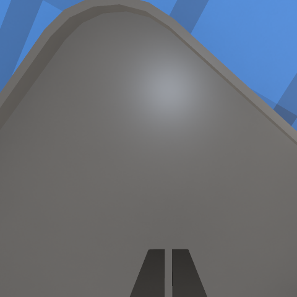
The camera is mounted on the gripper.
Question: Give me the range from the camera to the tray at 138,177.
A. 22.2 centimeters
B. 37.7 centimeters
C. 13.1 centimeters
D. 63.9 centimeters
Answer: C.

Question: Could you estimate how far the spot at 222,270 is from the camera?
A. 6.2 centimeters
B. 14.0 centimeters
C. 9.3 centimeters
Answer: B.

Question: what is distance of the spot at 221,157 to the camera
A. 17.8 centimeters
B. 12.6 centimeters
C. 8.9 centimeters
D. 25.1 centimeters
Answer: B.

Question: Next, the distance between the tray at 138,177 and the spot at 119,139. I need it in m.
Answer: 0.018 meters

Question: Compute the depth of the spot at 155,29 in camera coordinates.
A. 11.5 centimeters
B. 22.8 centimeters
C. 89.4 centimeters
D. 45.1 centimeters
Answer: A.

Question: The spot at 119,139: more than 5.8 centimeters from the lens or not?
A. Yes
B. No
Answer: A.

